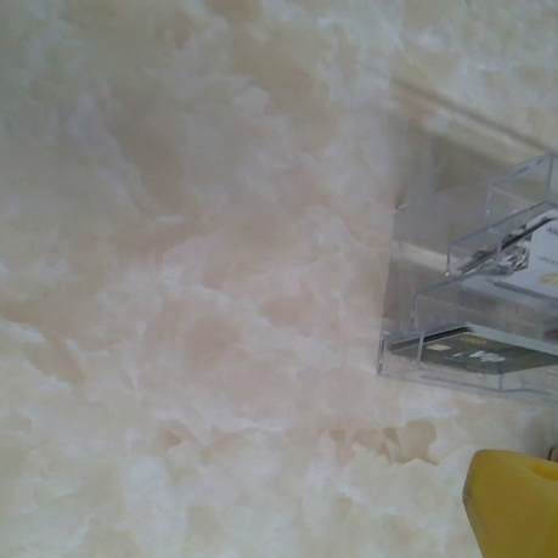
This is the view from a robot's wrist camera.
The lateral offset of the tray at <501, 305> from the gripper fingertips is 6.0 inches right.
The axial distance from the jaws to the tray at <501, 305> is 6.6 inches.
